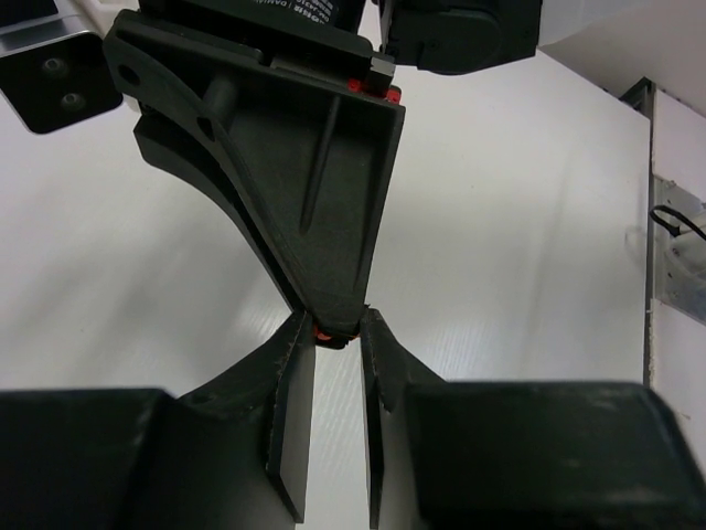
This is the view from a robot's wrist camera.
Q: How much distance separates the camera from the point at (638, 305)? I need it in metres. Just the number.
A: 0.480
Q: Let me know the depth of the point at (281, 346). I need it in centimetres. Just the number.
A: 10.8
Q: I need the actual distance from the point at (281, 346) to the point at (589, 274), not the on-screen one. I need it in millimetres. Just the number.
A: 460
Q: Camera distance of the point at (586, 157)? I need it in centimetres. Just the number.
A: 56.4
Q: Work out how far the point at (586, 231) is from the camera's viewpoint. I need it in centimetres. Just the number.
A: 50.3
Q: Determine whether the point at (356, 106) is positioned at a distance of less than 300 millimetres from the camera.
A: yep
